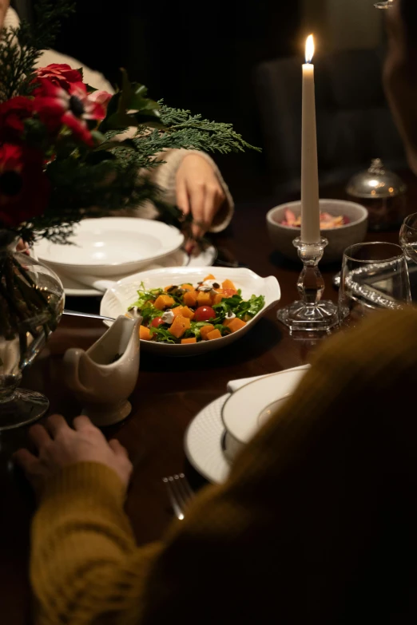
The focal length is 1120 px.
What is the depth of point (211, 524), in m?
0.903
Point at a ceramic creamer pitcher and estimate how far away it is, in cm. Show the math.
Pixel: (106, 373)
Endpoints: (91, 420), (124, 316)
Apparent span = sqrt((124 - 91)**2 + (420 - 316)**2) = 109 px
Physical span ~ 12.0 cm
Distance = focal length * physical span / apparent span = 1120 * 12.0 / 109 = 123.3 cm
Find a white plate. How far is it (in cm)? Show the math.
Pixel: (192, 274)
Endpoints: (101, 305), (280, 295)
Apparent span = sqrt((280 - 101)**2 + (305 - 295)**2) = 179 px
Physical span ~ 23.6 cm
Distance = focal length * physical span / apparent span = 1120 * 23.6 / 179 = 147.7 cm
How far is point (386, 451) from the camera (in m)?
0.875
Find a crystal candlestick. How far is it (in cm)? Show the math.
Pixel: (310, 294)
Endpoints: (309, 331), (311, 243)
Apparent span = sqrt((311 - 309)**2 + (331 - 243)**2) = 88 px
Physical span ~ 11.3 cm
Distance = focal length * physical span / apparent span = 1120 * 11.3 / 88 = 143.8 cm
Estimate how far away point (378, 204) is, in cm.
172.7
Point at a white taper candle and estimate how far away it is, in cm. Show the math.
Pixel: (309, 155)
Endpoints: (309, 37), (309, 243)
Apparent span = 243 - 37 = 206 px
Physical span ~ 25.2 cm
Distance = focal length * physical span / apparent span = 1120 * 25.2 / 206 = 137.0 cm
